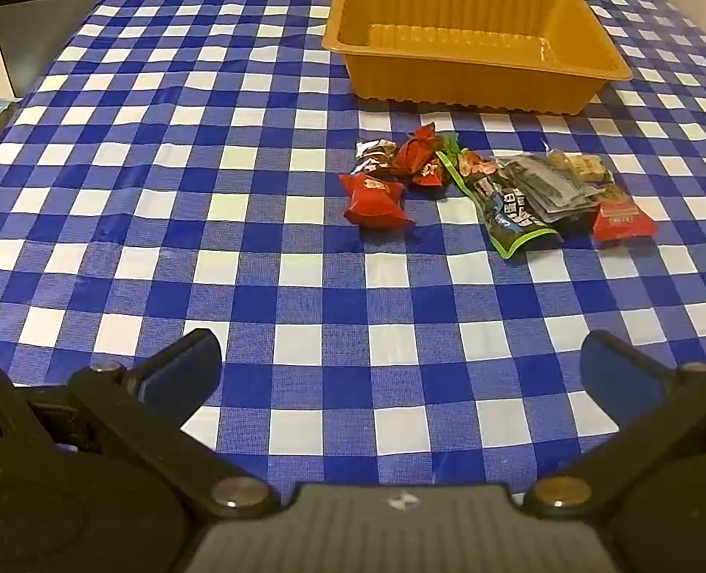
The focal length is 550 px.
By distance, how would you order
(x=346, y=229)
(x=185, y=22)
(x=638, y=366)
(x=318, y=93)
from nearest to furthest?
(x=638, y=366), (x=346, y=229), (x=318, y=93), (x=185, y=22)

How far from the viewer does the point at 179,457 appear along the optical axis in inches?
2.85

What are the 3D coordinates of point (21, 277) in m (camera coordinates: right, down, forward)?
(-0.228, 0.002, 0.330)

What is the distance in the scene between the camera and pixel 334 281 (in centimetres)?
34.7

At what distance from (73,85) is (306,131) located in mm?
254

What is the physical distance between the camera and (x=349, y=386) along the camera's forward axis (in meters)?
0.300

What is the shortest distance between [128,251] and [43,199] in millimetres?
100

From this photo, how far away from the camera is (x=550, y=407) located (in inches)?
11.43

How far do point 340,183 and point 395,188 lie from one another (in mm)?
42

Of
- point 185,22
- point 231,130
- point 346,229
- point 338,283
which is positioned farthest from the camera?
point 185,22

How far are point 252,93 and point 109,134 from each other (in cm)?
13.6

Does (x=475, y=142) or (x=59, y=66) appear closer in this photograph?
(x=475, y=142)

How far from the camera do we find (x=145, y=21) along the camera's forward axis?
561mm

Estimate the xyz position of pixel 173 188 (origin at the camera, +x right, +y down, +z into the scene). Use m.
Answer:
(-0.135, -0.070, 0.392)

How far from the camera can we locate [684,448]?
0.070 metres

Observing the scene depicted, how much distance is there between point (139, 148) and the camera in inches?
16.42

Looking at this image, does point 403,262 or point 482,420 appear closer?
point 482,420

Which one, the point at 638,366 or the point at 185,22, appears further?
the point at 185,22

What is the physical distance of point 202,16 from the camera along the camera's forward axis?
22.39 inches

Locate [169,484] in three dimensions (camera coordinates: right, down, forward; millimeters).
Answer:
(-25, 27, 69)

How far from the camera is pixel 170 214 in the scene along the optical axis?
0.375 meters

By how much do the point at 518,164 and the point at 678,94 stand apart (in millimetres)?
295

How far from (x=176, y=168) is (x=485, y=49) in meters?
0.354
